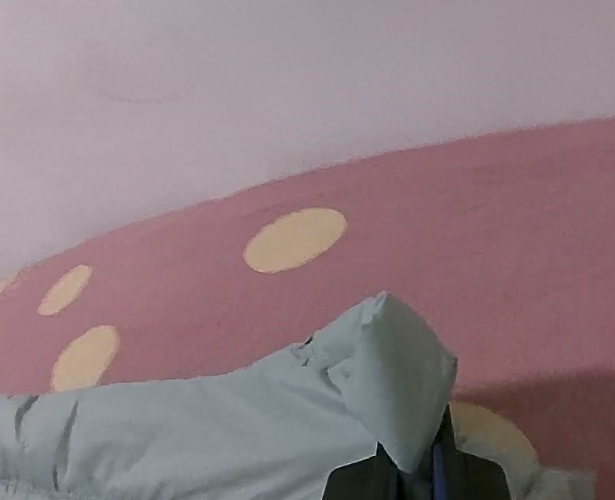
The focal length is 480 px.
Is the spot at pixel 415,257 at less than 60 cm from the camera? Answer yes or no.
Yes
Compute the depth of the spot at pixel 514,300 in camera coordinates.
About 30.3 cm
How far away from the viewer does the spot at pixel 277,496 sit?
About 16.9 cm
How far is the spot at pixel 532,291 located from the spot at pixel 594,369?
About 8.1 cm
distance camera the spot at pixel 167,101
About 61.0 cm
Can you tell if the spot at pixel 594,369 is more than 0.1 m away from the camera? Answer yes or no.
Yes
